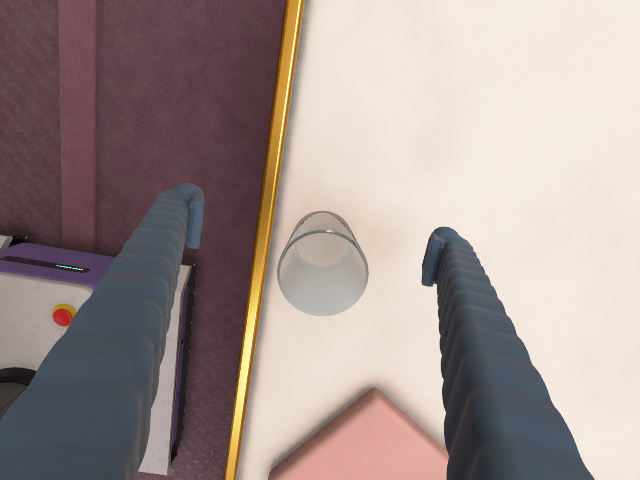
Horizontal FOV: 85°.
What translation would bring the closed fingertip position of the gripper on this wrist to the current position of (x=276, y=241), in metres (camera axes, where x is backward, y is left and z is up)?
(-0.093, 0.046, -0.009)

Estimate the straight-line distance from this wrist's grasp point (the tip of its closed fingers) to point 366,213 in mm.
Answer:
102

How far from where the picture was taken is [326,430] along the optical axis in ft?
1.457

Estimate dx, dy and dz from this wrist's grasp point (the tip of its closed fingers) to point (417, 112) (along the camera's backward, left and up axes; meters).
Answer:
(-0.056, -0.104, 0.124)

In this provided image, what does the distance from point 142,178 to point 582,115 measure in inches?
32.31

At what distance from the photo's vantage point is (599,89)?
352 mm

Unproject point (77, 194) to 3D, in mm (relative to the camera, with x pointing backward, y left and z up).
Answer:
(-813, 568, 107)

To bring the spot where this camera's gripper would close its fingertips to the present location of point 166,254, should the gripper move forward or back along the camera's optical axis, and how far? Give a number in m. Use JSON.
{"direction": "back", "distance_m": 0.153}

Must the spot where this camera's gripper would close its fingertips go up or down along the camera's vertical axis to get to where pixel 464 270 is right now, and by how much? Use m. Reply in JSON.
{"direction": "down", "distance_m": 0.025}

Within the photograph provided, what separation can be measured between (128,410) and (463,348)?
0.334 ft

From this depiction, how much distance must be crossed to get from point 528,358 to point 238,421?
42.0 centimetres

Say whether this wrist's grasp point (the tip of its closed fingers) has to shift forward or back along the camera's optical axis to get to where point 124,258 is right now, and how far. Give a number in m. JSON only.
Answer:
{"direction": "back", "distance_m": 0.168}

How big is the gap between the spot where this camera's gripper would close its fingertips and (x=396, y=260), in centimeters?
13.7

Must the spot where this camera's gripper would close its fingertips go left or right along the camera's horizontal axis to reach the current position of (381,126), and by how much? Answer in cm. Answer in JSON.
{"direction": "right", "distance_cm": 6.8}

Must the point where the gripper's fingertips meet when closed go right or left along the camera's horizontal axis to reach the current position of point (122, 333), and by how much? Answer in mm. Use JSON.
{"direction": "left", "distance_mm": 48}

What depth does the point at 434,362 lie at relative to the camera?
43.5 cm

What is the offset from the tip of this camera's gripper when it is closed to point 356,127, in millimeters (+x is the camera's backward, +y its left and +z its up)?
(-59, -42, 110)

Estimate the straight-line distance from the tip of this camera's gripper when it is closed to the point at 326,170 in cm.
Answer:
9.9

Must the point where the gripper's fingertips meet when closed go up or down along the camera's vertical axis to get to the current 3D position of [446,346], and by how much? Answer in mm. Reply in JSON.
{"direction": "down", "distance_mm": 53}

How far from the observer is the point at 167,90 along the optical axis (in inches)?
29.94
